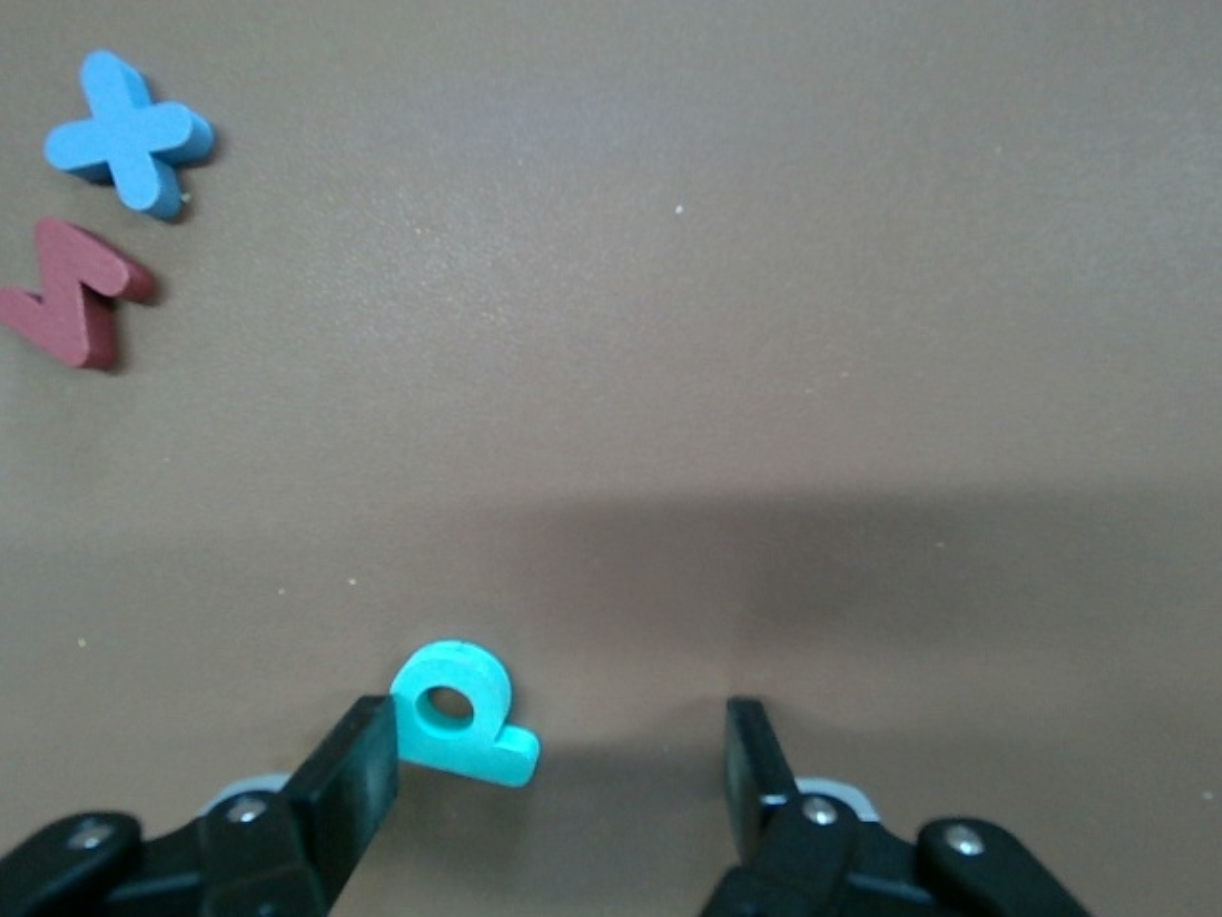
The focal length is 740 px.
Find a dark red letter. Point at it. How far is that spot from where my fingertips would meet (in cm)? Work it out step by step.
Where the fingertips would meet: pixel (567, 730), depth ~ 16.4 cm
Dark red letter: pixel (73, 297), depth ~ 14.6 cm
Ahead = object depth - fingertip depth = 14.6 - 16.4 = -1.8 cm
Right of the fingertips ~ -9.8 cm
Down from the fingertips ~ -9.3 cm
Distance = sqrt(ahead**2 + right**2 + down**2) = sqrt((-1.8)**2 + (-9.8)**2 + (-9.3)**2) = 13.6 cm
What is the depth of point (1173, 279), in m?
0.142
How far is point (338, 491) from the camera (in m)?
0.155
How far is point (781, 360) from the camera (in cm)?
14.8
